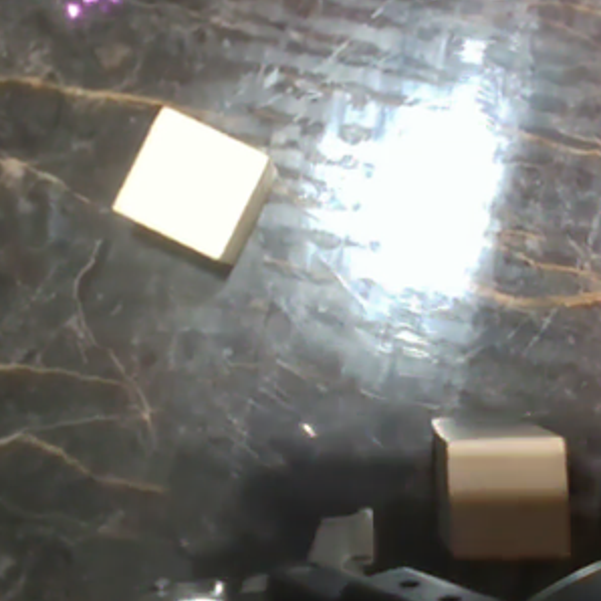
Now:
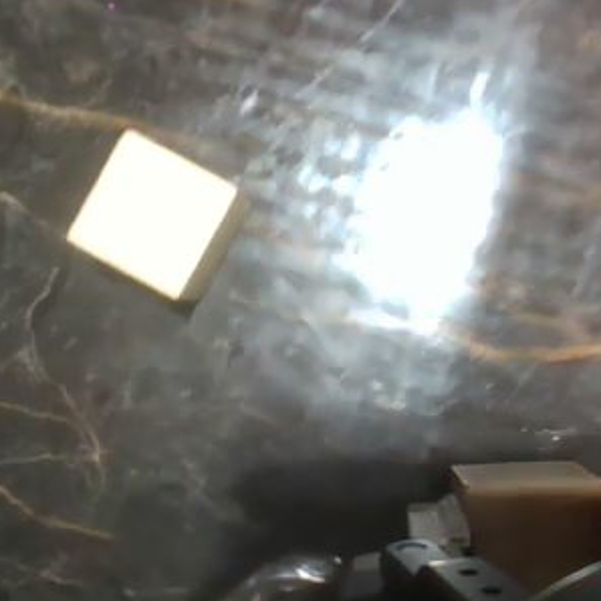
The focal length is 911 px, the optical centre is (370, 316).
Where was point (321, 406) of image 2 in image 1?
[355, 359]
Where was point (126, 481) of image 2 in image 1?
[175, 437]
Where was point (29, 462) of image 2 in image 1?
[82, 425]
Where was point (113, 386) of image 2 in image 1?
[158, 348]
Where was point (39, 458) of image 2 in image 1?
[91, 420]
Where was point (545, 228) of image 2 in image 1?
[556, 183]
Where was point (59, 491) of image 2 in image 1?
[111, 450]
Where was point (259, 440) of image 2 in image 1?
[297, 394]
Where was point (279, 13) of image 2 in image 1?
out of view
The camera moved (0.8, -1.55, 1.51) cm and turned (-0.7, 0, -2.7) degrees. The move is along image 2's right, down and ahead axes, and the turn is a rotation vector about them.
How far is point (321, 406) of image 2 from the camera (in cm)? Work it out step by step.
Match in image 1: (355, 359)
Lens distortion: small
With the camera's turn undone = (355, 359) rotated by (0.7, 0, 2.7) degrees = (353, 347)
Shift in y = 347 - 406 = -59 px
Pixels from centre = 347 - 316 = 31 px
Depth = (focal length · move down - pixels from centre · move ahead) / shift = (911 · (-1.55) - 31 · 1.51) / (-59) = (-1412.05 - 46.81) / (-59) = -1458.86 / (-59) = 24.7 cm
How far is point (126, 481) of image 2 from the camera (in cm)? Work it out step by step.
Match in image 1: (175, 437)
Lens distortion: small
With the camera's turn undone = (175, 437) rotated by (0.7, 0, 2.7) degrees = (170, 416)
Shift in y = 416 - 481 = -65 px
Pixels from centre = 416 - 316 = 100 px
Depth = (focal length · move down - pixels from centre · move ahead) / shift = (911 · (-1.55) - 100 · 1.51) / (-65) = (-1412.05 - 151) / (-65) = -1563.05 / (-65) = 24.0 cm
